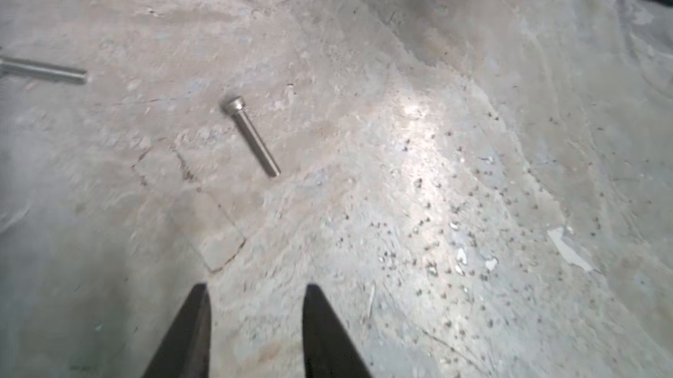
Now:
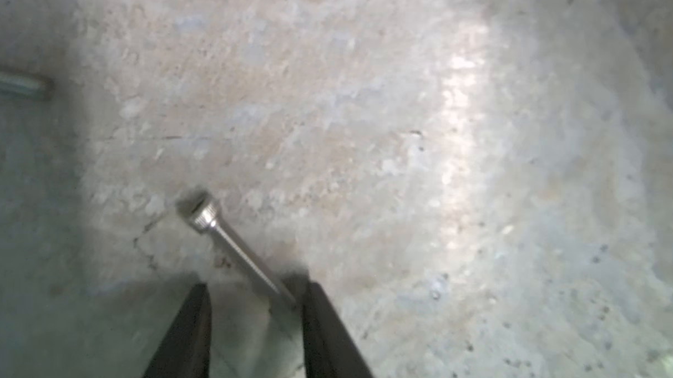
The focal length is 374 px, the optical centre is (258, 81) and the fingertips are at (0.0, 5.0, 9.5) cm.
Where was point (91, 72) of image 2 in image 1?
[109, 67]
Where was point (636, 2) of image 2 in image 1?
[386, 10]
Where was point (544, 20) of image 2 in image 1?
[344, 22]
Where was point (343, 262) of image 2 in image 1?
[260, 167]
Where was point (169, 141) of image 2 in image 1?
[153, 102]
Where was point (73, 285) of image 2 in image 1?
[92, 203]
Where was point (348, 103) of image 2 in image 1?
[252, 72]
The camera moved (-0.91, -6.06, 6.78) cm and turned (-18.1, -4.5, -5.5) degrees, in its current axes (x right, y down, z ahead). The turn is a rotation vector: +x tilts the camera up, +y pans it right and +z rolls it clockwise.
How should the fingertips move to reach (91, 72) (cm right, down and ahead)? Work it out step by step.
In image 1: (109, 67)
Lens distortion: small
Without the rotation = (109, 67) rotated by (18.1, 4.5, 5.5) degrees = (141, -69)
Parallax in y = -69 - 72 = -141 px
Pixels from centre = -69 - 81 = -150 px
Depth = (focal length * move down - pixels from centre * move ahead) / parallax = (374 * (-6.06) - (-150) * 6.78) / (-141) = (-2266.44 - (-1017)) / (-141) = -1249.44 / (-141) = 8.9 cm
Right of the camera = (x - centre x) * depth / focal length = (91 - 258) * 8.9 / 374 = -4.0 cm
Down from the camera = (y - centre y) * depth / focal length = (72 - 81) * 8.9 / 374 = -0.2 cm
From the fingertips = (right, down, depth) - fingertips = (-4.0, -0.2, 8.9) - (0.0, 5.0, 9.5) = (-4.0, -5.2, -0.6) cm
Between the fingers? no
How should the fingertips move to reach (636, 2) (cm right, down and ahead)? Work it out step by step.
In image 1: (386, 10)
Lens distortion: small
Without the rotation = (386, 10) rotated by (18.1, 4.5, 5.5) degrees = (451, -113)
Parallax in x = 451 - 636 = -185 px
Pixels from centre = 451 - 258 = 193 px
Depth = (focal length * move right - pixels from centre * move ahead) / parallax = (374 * (-0.91) - 193 * 6.78) / (-185) = (-340.34 - 1308.54) / (-185) = -1648.88 / (-185) = 8.9 cm
Right of the camera = (x - centre x) * depth / focal length = (636 - 258) * 8.9 / 374 = 9.0 cm
Down from the camera = (y - centre y) * depth / focal length = (2 - 81) * 8.9 / 374 = -1.9 cm
From the fingertips = (right, down, depth) - fingertips = (9.0, -1.9, 8.9) - (0.0, 5.0, 9.5) = (9.0, -6.9, -0.6) cm
Between the fingers? no
